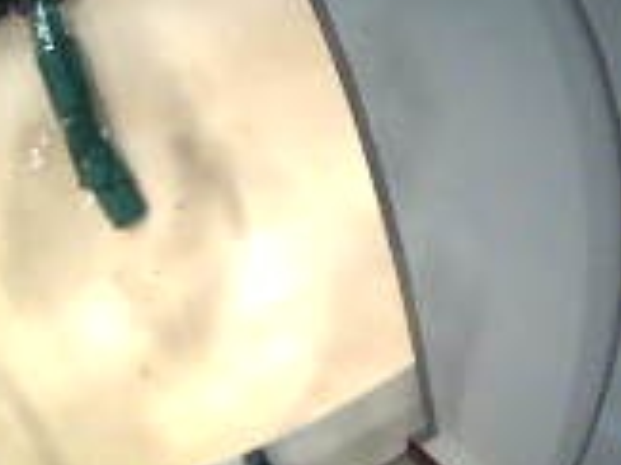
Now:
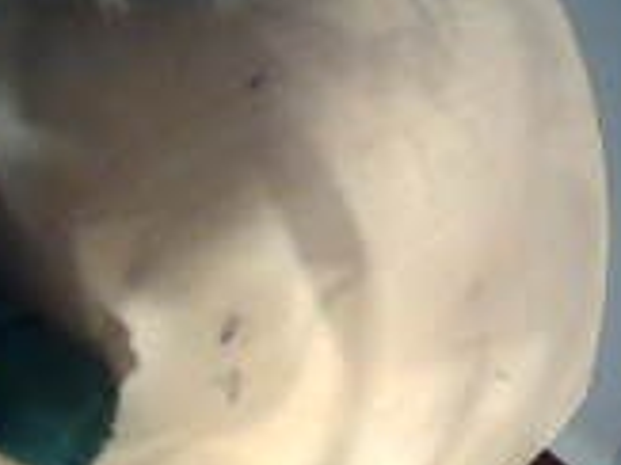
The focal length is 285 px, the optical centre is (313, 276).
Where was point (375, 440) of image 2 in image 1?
[221, 273]
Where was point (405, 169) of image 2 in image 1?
[238, 177]
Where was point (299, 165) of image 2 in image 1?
[208, 172]
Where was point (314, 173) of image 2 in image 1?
[212, 174]
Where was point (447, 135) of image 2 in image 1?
[255, 169]
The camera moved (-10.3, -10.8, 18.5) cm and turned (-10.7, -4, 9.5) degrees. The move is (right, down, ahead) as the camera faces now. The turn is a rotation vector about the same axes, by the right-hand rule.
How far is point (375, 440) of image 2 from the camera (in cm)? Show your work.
Match in image 1: (221, 273)
Lens distortion: too large to triangulate
Depth ≈ 10.3 cm
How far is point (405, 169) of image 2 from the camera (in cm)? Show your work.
Match in image 1: (238, 177)
Lens distortion: too large to triangulate
Depth ≈ 7.4 cm
